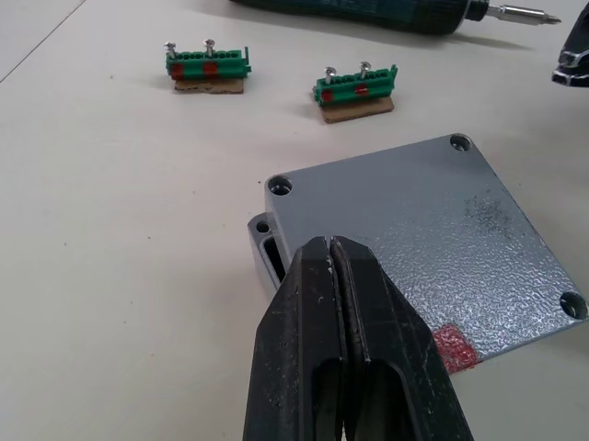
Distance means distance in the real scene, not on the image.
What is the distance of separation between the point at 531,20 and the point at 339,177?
221 millimetres

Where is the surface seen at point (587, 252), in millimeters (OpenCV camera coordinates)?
(143, 15, 174)

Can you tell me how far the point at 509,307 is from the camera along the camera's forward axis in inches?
3.92

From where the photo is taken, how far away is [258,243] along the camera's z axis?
4.71 inches

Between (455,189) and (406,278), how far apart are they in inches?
1.46

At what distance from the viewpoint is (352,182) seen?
4.71 inches

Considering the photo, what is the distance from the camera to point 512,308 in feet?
0.326

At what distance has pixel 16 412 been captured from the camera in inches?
4.82

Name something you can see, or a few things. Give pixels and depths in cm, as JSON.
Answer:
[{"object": "lid", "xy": [423, 239], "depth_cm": 11.3}]

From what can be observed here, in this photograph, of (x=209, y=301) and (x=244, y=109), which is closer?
(x=209, y=301)

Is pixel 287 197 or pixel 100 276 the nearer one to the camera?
pixel 287 197

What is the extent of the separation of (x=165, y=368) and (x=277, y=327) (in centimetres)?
8.7

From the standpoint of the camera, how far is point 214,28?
235 mm

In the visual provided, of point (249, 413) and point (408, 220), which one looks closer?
point (249, 413)

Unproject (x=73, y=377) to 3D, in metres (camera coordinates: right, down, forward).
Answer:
(-0.080, 0.056, 0.129)

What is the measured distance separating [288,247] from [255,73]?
154 mm

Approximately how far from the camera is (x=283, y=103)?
0.206m

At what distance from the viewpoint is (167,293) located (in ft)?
0.477
